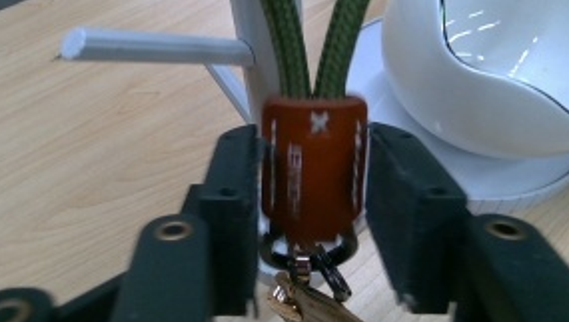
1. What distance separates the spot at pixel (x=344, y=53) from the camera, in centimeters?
Approximately 9.2cm.
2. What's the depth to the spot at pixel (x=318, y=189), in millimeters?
Approximately 94mm.
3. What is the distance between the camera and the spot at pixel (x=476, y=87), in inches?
Approximately 7.4in.
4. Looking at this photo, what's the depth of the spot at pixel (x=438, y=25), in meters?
Approximately 0.190m.
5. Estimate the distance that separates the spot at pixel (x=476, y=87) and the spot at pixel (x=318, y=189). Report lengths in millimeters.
Approximately 127mm.
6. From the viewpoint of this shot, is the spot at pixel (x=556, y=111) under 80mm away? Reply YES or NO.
NO.
